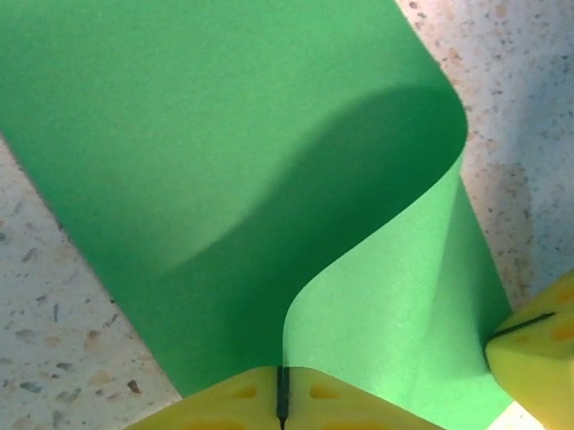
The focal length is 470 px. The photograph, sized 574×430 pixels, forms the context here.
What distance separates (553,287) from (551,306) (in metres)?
0.01

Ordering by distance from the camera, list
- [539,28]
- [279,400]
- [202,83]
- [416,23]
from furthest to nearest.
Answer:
1. [539,28]
2. [416,23]
3. [202,83]
4. [279,400]

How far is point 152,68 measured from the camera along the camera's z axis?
9.8cm

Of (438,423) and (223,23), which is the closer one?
(223,23)

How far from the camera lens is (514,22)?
0.14 meters

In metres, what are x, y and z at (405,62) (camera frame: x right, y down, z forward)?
(0.032, -0.041, 0.127)

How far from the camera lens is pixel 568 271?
16.4 centimetres

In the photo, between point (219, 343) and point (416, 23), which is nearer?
point (219, 343)

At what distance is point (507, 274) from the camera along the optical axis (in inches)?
5.91

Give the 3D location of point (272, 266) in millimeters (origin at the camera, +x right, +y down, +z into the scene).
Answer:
(-4, 13, 113)

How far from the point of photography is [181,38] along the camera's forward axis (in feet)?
0.33

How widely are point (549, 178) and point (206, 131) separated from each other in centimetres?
11.8

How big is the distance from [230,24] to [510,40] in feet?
0.30

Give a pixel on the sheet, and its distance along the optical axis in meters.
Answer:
[255, 152], 0.109 meters

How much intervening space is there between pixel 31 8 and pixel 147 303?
6.3 cm

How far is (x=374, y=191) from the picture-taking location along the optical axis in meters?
0.12

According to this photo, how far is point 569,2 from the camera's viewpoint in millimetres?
156

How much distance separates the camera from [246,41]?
10.7cm
